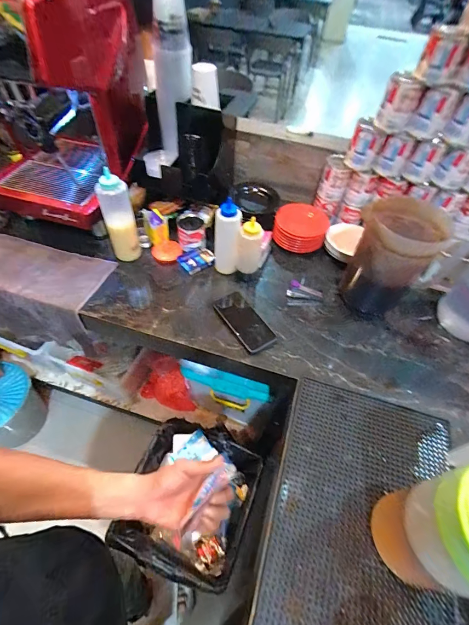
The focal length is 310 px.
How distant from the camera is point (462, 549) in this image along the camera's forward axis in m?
0.323

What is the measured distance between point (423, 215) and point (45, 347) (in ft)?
4.168

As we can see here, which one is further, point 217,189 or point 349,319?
point 217,189

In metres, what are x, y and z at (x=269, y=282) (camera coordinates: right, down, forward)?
(0.094, -0.081, 0.837)

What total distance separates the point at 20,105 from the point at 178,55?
0.353 m

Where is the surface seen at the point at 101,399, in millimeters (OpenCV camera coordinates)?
(-556, 362, 1311)

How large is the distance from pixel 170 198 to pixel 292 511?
2.724ft

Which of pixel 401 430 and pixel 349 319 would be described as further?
pixel 349 319

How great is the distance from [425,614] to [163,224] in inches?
36.61

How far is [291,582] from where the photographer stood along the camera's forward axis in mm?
466

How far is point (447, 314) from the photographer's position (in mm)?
764

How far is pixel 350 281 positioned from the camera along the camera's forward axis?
75.8 cm

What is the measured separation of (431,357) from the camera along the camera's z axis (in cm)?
71.7

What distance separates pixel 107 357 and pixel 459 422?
104.1cm

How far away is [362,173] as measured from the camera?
821mm

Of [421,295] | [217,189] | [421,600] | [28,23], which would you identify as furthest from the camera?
[217,189]

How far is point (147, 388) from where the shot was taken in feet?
4.393

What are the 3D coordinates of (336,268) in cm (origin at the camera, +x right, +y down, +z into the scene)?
(28.2, -12.0, 86.9)

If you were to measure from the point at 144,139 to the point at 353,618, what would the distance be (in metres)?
1.143

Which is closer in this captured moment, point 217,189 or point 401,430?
point 401,430

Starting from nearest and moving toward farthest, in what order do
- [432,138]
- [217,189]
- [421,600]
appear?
[421,600] < [432,138] < [217,189]

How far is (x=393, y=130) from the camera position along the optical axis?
0.724 metres

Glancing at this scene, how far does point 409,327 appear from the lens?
0.766 metres
